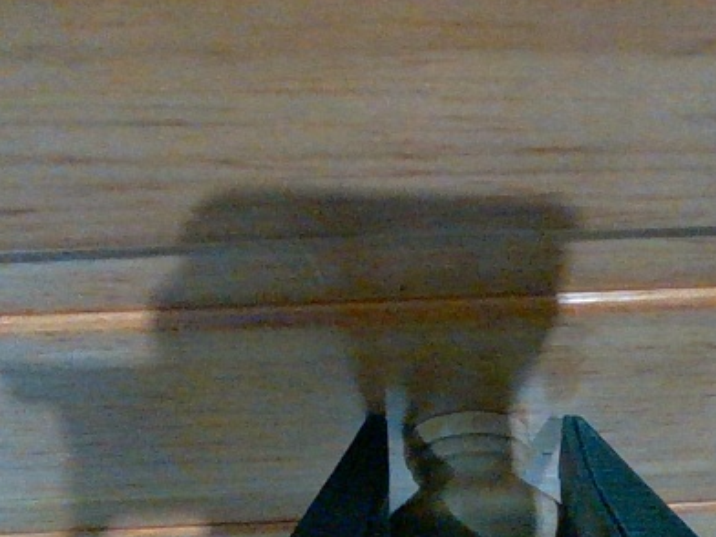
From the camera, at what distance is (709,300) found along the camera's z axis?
3.11 inches

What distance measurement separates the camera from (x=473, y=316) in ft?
0.265

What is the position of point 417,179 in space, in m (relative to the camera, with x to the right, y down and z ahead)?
(0.005, -0.008, 0.065)

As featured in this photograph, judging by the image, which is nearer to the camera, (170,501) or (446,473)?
(446,473)

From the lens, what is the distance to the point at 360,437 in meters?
0.085

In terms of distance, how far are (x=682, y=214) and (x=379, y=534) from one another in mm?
45

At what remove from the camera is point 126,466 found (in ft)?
0.354

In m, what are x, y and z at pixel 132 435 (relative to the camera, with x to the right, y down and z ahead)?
(-0.030, 0.023, 0.100)

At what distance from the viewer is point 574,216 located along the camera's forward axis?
2.69 inches

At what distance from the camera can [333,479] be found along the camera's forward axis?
78 millimetres

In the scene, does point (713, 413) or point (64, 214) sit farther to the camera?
point (713, 413)

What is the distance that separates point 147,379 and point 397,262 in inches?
1.41

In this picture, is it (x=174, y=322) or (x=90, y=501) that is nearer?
(x=174, y=322)

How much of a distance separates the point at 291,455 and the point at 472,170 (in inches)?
2.29

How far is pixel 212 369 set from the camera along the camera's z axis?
87mm

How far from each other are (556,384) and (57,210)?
0.200 ft

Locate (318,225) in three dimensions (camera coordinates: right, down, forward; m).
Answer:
(-0.004, -0.004, 0.069)

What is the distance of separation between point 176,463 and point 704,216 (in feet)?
0.259

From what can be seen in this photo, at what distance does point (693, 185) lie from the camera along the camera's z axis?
6.5 cm

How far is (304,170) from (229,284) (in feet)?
0.058

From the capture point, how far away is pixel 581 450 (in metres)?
0.083

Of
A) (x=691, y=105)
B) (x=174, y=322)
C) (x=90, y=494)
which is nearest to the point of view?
(x=691, y=105)

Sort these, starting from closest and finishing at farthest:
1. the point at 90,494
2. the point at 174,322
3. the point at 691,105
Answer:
the point at 691,105 < the point at 174,322 < the point at 90,494
